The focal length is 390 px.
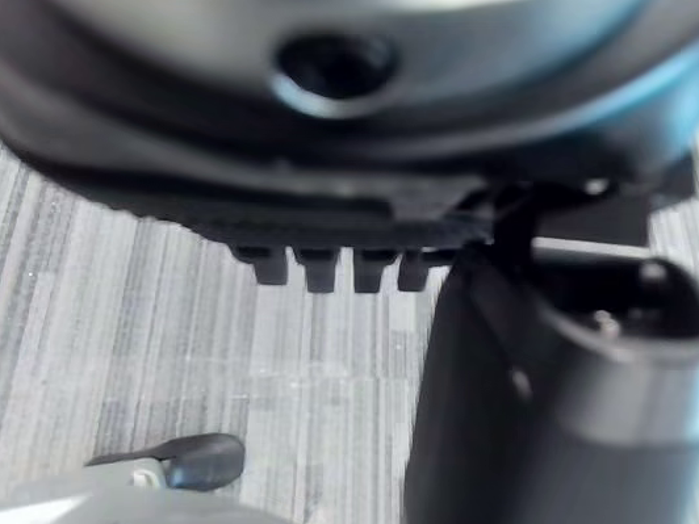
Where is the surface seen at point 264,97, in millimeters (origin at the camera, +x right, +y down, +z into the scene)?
(-11, -20, 51)

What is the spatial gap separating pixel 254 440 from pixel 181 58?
0.606 meters

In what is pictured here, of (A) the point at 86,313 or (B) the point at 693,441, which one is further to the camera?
(A) the point at 86,313

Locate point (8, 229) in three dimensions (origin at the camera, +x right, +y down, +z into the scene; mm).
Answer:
(-467, -44, 550)

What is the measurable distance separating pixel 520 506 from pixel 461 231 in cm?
4.1

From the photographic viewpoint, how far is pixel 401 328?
66.7 cm

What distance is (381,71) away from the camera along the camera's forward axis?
0.047 m

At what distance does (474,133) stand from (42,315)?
65.7 centimetres

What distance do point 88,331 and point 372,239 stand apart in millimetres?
602

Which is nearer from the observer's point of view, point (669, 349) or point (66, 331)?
point (669, 349)

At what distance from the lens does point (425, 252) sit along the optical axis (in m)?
0.094

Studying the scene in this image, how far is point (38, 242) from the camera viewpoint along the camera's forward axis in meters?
0.556

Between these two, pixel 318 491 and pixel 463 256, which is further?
pixel 318 491

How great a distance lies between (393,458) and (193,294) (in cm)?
40.9

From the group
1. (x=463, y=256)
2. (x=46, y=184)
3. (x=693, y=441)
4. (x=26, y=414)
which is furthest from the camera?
(x=46, y=184)

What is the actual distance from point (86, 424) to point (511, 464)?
0.633 metres

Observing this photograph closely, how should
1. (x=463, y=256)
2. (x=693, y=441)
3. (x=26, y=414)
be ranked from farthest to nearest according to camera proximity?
(x=26, y=414)
(x=463, y=256)
(x=693, y=441)

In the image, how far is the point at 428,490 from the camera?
2.28 inches

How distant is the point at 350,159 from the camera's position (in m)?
0.054

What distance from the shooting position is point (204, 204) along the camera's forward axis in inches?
2.58

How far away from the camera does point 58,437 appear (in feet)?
1.667

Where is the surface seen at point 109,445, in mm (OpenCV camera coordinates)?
(-323, 249, 520)

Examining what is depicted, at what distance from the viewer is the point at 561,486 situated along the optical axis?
0.042m
